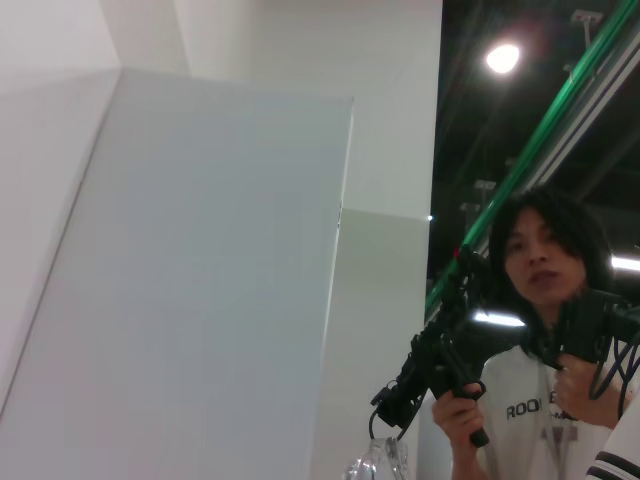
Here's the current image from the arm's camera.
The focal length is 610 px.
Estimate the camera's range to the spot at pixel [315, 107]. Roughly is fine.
The depth is 99 cm.
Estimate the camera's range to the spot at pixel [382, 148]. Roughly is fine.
The depth is 218 cm.
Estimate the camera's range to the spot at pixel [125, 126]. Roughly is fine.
The depth is 93 cm.
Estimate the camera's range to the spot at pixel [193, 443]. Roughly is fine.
The depth is 78 cm.
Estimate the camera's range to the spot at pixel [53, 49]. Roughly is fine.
The depth is 77 cm.
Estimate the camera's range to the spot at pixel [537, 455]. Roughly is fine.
The depth is 100 cm.
